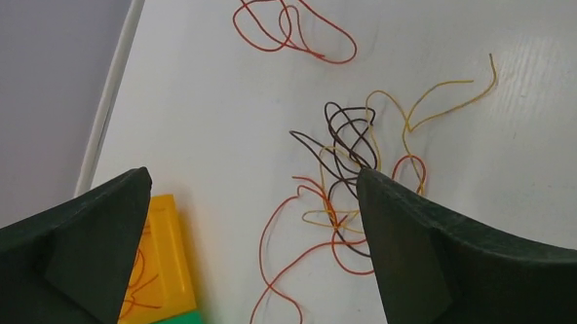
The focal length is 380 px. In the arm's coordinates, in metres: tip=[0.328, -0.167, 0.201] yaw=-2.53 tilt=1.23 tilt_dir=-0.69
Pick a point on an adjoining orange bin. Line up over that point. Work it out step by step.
Adjoining orange bin: at (164, 271)
Where the gripper would land: (406, 202)
Gap right in the image: about -0.224 m
Gap up in the image: about -0.059 m
Image right, in the arm's axes = (cos(yaw), sin(yaw)) = (cos(-2.53), sin(-2.53)) = (-0.819, -0.574)
Image up, in the arm's axes = (-sin(yaw), cos(yaw)) = (0.574, -0.819)
Move = gap right * image right + gap up * image up = -0.224 * (-0.819, -0.574) + (-0.059) * (0.574, -0.819) = (0.150, 0.177) m
Target = tip + move = (0.328, -0.167) + (0.150, 0.177) = (0.478, 0.010) m
Length of the move = sqrt(0.150^2 + 0.177^2) = 0.232 m
Lined up before moving (within 0.02 m)? 0.232 >= 0.02, so no
